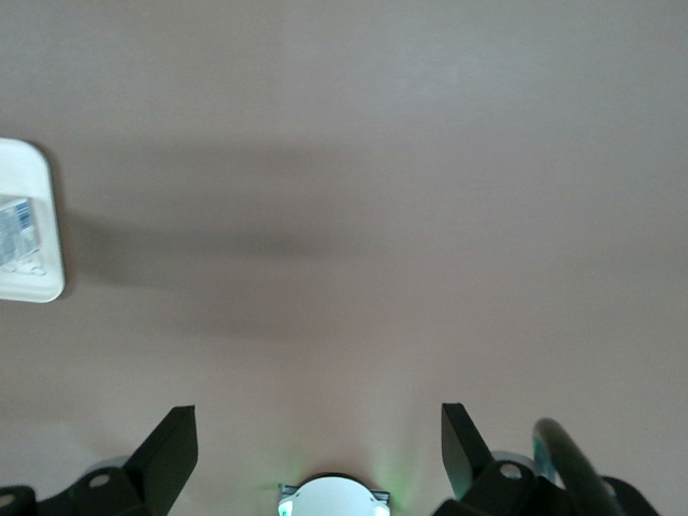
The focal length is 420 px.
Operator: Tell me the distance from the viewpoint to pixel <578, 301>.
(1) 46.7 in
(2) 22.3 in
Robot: (2) 22.3 in
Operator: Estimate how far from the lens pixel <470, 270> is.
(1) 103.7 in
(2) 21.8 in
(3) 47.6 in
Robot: (2) 21.8 in
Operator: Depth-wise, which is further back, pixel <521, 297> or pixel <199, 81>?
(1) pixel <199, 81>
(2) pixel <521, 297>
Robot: (2) pixel <521, 297>
